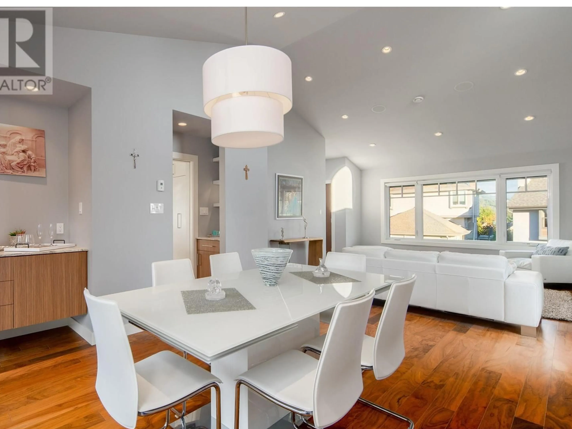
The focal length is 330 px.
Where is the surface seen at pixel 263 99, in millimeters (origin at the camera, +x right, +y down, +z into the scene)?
(-125, -649, 1896)

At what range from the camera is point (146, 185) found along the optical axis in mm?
3393

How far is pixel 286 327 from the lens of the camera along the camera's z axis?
136 cm

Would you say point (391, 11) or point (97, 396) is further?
point (391, 11)

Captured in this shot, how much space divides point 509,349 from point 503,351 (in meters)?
0.10

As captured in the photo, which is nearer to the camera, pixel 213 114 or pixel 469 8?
pixel 213 114

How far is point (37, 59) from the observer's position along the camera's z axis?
111 inches

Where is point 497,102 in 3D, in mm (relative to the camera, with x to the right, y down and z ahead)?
(3144, -1667, 4889)

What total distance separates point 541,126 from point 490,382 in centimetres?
484

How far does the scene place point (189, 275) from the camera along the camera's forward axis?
250 centimetres

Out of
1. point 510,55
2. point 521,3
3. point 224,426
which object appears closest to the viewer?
point 521,3

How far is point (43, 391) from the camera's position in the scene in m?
2.23

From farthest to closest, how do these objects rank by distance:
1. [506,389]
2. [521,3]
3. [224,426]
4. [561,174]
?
1. [561,174]
2. [506,389]
3. [224,426]
4. [521,3]

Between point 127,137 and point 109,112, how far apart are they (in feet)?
0.85

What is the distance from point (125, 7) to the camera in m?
2.85

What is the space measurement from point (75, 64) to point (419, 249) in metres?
6.95

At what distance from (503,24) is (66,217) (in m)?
5.16

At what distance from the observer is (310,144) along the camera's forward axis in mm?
6502

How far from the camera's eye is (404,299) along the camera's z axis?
1639 millimetres

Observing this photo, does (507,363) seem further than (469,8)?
No

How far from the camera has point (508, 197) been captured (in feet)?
21.2

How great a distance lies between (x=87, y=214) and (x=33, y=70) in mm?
1247

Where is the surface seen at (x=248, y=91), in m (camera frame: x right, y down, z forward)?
(-0.20, -0.66, 1.80)
